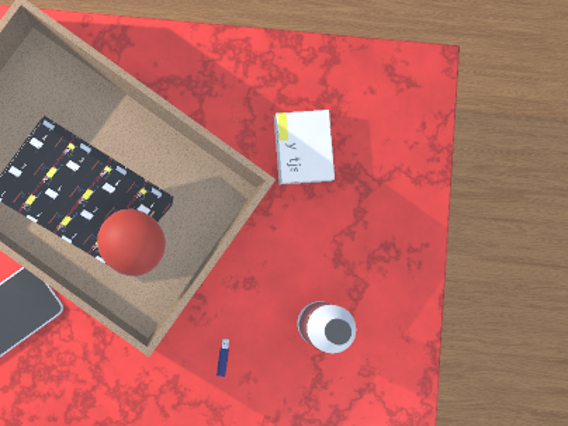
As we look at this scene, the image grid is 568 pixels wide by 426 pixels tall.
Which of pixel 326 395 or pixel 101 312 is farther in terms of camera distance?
pixel 326 395

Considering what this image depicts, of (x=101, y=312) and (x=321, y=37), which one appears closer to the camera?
(x=101, y=312)

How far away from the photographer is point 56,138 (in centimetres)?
112.1

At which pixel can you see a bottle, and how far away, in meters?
(326, 326), 1.157 meters

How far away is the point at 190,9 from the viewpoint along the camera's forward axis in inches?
79.77

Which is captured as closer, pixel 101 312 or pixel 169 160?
pixel 101 312

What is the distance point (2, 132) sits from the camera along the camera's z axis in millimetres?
1247

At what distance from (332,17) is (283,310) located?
951 millimetres

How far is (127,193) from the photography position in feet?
3.82

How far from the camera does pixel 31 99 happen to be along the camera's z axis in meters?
1.25

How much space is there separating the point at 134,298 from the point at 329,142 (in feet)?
1.07

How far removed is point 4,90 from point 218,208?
32.1cm

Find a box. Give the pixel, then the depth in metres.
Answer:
(304, 146), 1.271 metres

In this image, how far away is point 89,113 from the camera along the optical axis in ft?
4.14

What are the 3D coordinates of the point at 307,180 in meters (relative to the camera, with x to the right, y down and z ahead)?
(0.030, -0.042, 1.269)

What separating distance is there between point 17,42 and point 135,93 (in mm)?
178

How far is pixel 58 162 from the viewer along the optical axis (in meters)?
1.14

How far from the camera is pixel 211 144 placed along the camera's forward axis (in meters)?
1.18

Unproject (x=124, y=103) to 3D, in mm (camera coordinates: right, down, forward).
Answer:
(-210, -145, 1269)
